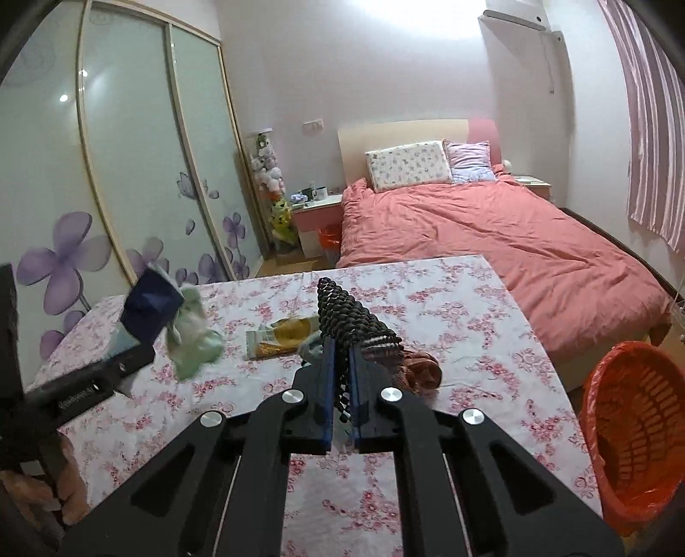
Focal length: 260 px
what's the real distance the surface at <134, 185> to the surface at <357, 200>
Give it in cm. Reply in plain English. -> The direct distance between the surface at <134, 185> and the surface at <357, 200> works out to 140cm.
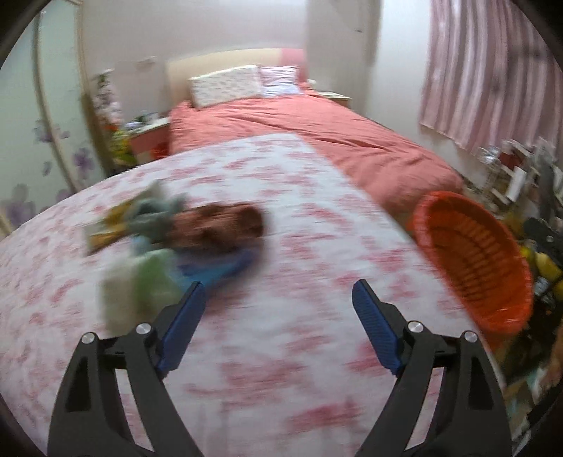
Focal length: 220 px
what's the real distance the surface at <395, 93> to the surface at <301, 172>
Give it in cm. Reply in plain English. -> The direct distance between the surface at <395, 93> and the surface at <301, 172> works out to 282cm.
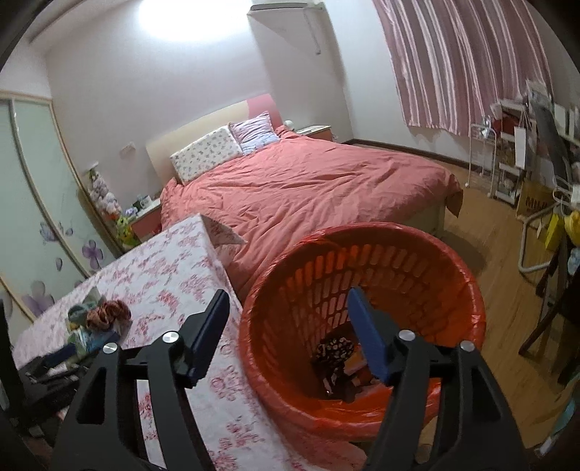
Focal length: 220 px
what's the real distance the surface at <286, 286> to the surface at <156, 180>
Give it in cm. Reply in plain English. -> The direct distance between the surface at <286, 286> and the surface at <156, 180> works out to 229cm.
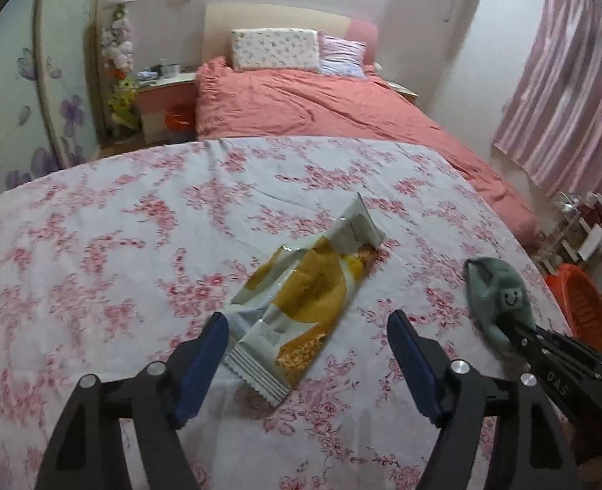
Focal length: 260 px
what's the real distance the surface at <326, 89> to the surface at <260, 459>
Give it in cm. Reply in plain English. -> The direct distance between the surface at <326, 89> and the surface at <260, 459> works out to 169cm.
